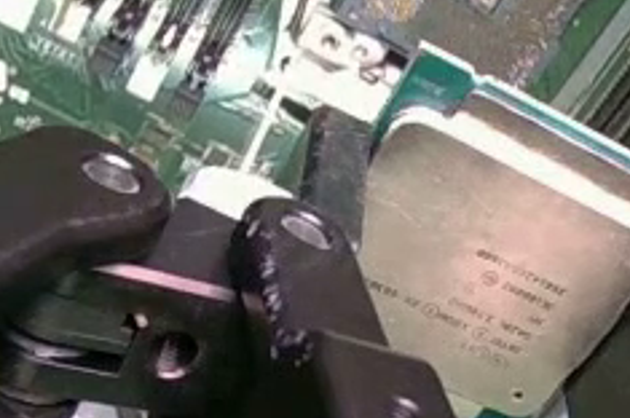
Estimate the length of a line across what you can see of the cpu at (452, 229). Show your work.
Real size ≈ 4.2 cm
Edges: (366, 177), (611, 326)
Size in pixels = √((611 - 366)² + (326 - 177)²) = 287 px
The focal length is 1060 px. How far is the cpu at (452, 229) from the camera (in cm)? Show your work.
Distance = focal length · real size / size in pixels = 1060 · 4.2 / 287 = 15.5 cm
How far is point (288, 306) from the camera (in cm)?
9.7
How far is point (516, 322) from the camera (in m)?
0.153
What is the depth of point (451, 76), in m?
0.135
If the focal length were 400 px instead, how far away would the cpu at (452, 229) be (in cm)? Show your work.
Distance = focal length · real size / size in pixels = 400 · 4.2 / 287 = 5.9 cm
